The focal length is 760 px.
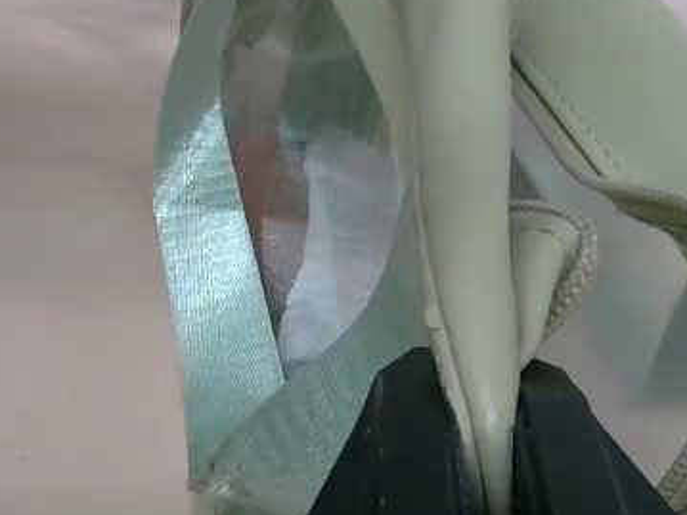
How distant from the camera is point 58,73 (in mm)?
349

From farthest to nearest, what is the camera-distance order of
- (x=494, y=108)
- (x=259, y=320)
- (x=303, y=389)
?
(x=259, y=320) > (x=303, y=389) > (x=494, y=108)

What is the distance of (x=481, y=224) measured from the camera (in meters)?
0.086

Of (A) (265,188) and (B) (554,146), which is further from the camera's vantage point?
(A) (265,188)

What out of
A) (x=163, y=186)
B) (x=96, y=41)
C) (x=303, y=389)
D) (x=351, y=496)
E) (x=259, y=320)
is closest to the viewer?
(x=351, y=496)

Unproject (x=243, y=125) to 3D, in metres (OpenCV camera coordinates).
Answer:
(-0.028, -0.038, 0.222)

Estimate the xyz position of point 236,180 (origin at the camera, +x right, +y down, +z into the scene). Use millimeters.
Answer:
(-31, -22, 225)

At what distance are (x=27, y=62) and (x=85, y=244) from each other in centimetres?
11.9

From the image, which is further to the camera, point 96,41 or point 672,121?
point 96,41

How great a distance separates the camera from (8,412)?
0.225 m

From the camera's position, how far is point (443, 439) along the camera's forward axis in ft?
0.224

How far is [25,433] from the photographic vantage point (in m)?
0.221

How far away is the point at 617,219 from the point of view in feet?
0.352

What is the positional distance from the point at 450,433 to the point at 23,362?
0.661ft

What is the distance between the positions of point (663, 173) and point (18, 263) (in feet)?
0.736

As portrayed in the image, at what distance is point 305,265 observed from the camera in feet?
0.659

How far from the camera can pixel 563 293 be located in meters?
0.084

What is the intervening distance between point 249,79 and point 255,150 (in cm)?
2.0

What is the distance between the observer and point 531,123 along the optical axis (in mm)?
116

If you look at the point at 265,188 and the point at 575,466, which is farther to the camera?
the point at 265,188

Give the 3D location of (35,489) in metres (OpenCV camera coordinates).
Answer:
(-0.085, 0.064, 0.210)

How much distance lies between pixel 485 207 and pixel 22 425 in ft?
0.600

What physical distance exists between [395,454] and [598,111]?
7.2 centimetres
